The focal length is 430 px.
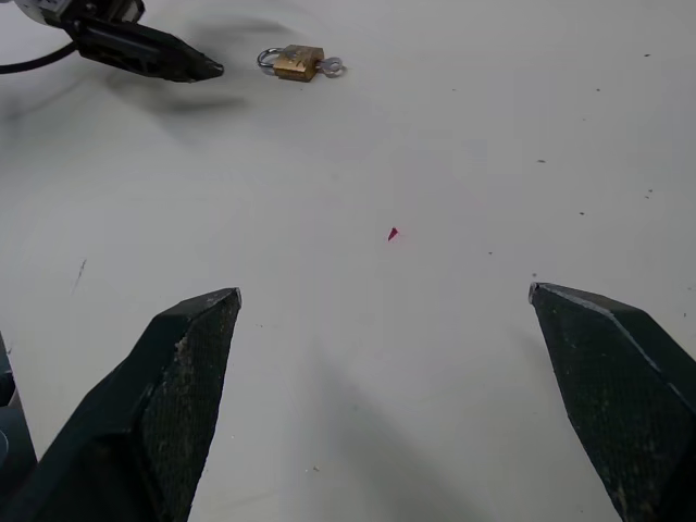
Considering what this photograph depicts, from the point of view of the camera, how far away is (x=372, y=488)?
13.4cm

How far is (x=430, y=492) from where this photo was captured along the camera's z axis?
0.426 ft

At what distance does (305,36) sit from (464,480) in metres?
0.285

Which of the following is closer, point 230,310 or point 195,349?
point 195,349

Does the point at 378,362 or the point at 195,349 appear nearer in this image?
the point at 195,349

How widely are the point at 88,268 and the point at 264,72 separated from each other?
162mm

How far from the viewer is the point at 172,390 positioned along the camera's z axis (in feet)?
0.213

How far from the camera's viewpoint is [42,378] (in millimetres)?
182

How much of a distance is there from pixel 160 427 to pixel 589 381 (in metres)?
0.073

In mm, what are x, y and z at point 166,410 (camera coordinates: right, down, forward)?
(-27, 22, 63)

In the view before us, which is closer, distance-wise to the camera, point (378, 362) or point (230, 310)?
point (230, 310)

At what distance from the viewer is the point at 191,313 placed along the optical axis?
0.078 metres

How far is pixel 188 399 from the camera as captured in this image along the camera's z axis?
0.071 meters

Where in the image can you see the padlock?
(295, 61)

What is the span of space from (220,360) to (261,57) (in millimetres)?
256

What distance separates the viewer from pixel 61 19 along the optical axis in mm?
253

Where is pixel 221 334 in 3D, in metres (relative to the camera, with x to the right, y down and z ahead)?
(-0.026, 0.016, 0.090)

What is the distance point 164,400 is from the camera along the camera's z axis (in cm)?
6.3
